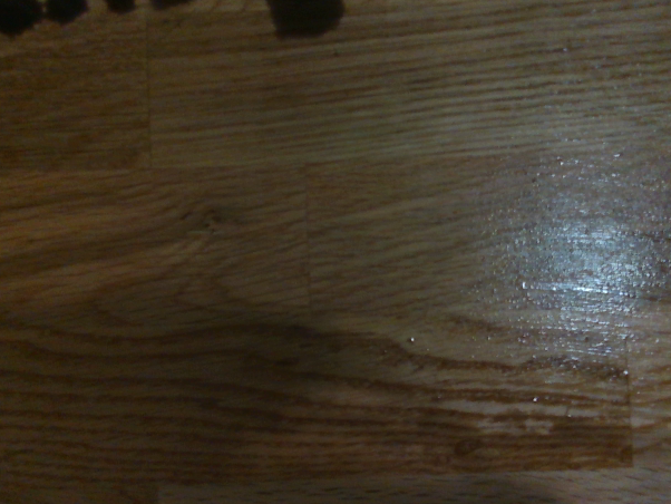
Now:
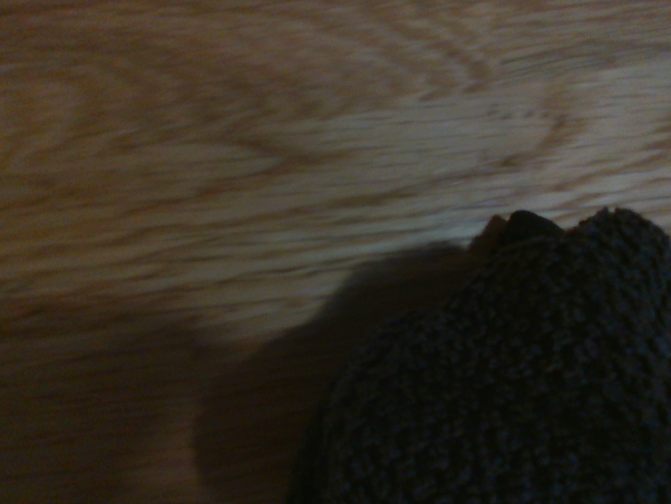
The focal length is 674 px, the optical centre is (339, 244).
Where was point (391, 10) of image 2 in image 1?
out of view
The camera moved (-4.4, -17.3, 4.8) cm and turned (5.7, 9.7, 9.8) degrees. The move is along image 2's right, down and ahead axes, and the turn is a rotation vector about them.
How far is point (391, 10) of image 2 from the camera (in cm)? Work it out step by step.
In image 1: out of view, so can't triangulate
Depth ≈ 19.4 cm
